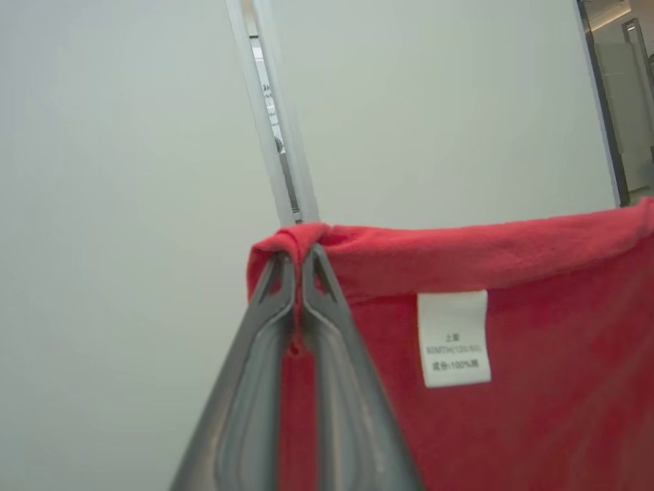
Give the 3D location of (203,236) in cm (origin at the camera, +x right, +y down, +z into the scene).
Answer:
(-22.6, -1.8, 58.8)

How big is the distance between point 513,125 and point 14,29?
97.5 centimetres

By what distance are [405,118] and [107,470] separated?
34.70 inches

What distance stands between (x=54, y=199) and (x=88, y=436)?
0.410m

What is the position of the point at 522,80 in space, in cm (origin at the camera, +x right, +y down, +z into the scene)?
(45.1, -38.2, 78.6)

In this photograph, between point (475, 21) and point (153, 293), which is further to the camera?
point (475, 21)

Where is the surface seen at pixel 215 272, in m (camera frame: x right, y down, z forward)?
(-0.206, 0.049, 0.600)

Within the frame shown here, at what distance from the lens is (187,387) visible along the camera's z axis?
1.921ft

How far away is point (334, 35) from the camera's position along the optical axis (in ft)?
2.010

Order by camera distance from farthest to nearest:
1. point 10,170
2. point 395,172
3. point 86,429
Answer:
point 395,172
point 86,429
point 10,170

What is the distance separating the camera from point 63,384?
503 millimetres

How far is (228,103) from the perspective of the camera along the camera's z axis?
0.569 meters

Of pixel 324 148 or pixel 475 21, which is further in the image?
pixel 475 21

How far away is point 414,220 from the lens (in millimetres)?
736

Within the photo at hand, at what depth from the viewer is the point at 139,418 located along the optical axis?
1.826 feet

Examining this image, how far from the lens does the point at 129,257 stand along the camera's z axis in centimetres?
52.3

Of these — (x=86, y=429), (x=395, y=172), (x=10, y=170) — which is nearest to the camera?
(x=10, y=170)

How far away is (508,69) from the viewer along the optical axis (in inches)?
30.40

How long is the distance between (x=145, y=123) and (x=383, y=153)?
45.8 centimetres

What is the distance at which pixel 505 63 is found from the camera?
768 mm

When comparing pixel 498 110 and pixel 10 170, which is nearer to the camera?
pixel 10 170

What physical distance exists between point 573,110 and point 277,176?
0.731 m

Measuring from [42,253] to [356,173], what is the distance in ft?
1.874
